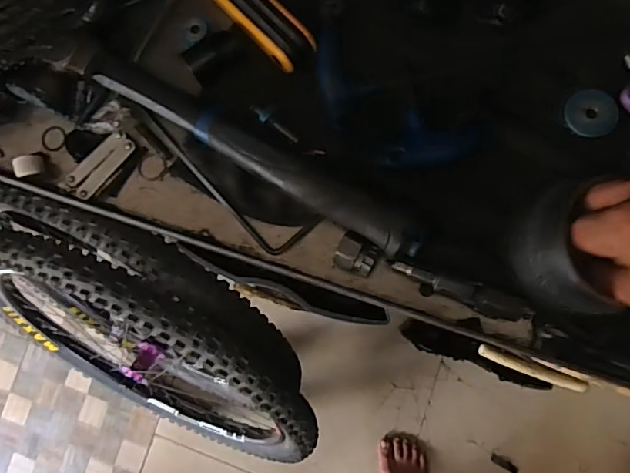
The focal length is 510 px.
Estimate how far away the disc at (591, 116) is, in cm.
37.8
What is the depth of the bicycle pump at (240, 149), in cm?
39.2
